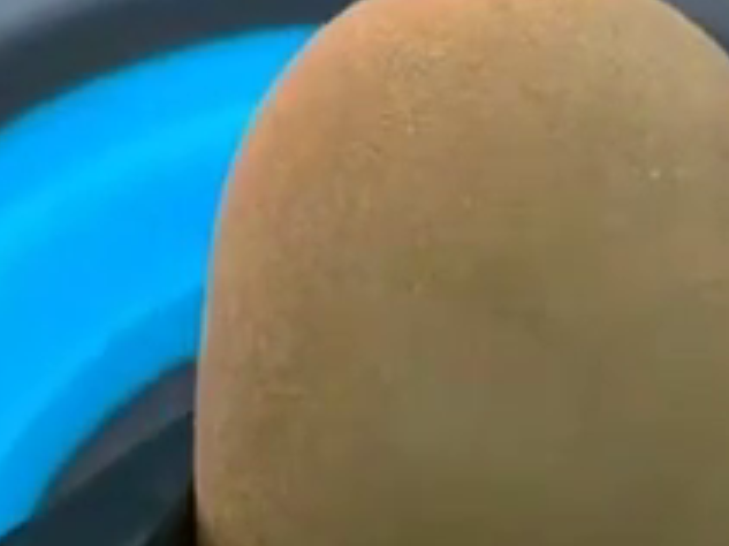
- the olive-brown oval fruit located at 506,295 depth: 6.9 centimeters
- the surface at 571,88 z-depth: 7.1 centimeters
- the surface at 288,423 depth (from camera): 7.1 centimeters
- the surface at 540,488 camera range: 6.9 centimeters
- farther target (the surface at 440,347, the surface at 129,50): the surface at 129,50
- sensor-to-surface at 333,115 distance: 7.4 centimeters
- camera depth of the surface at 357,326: 7.0 centimeters
